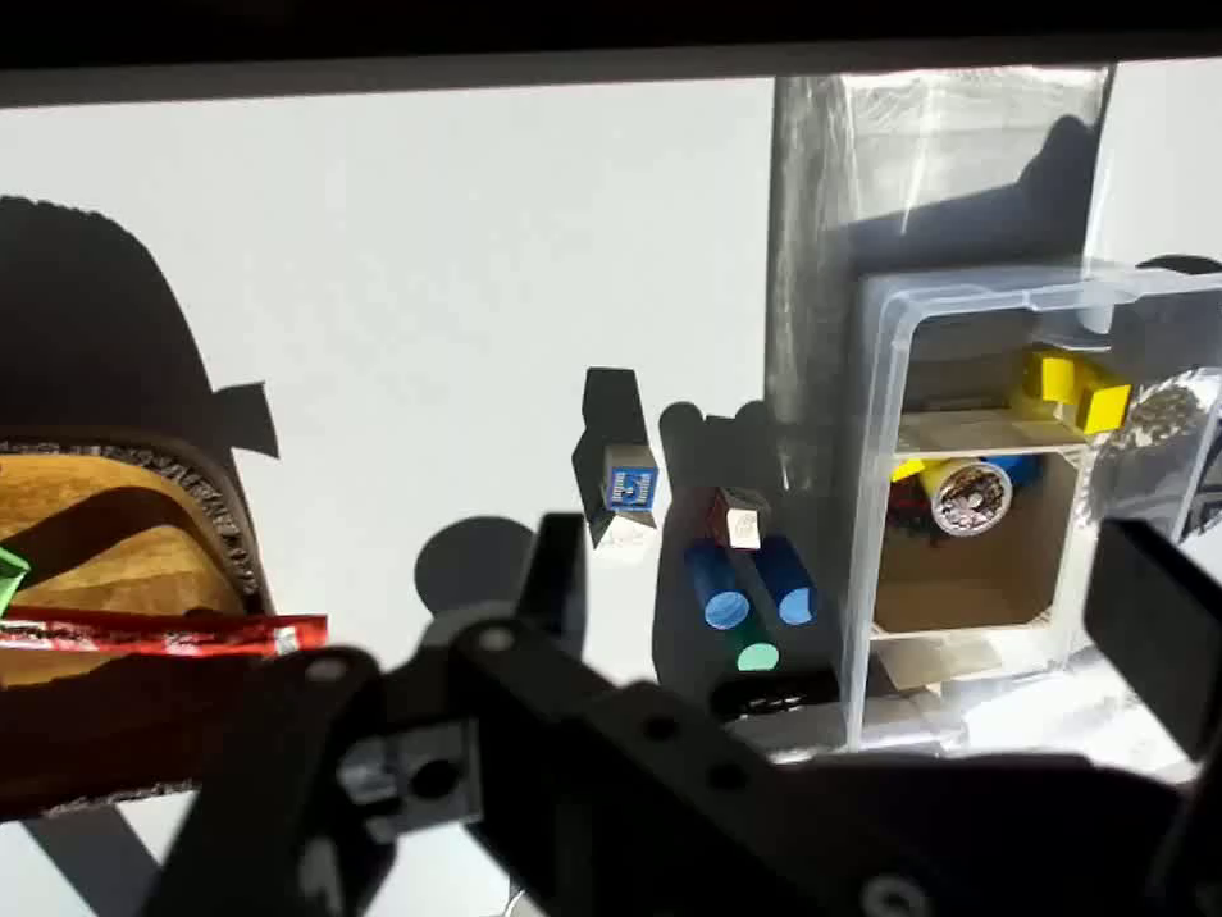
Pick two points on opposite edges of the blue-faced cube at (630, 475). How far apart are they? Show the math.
Actual size ≈ 4.0 cm
Edge pixels: (628, 510), (632, 445)
Apparent size = √((632 - 628)² + (510 - 445)²) = 65 px
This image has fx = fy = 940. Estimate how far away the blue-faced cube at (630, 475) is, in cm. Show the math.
Distance = focal length × actual size / apparent size = 940 × 4.0 / 65 = 57.8 cm
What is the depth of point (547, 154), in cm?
49.2
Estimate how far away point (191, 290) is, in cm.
49.1
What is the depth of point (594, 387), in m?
0.564
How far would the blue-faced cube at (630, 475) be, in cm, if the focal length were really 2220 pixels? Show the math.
Distance = focal length × actual size / apparent size = 2220 × 4.0 / 65 = 136.6 cm
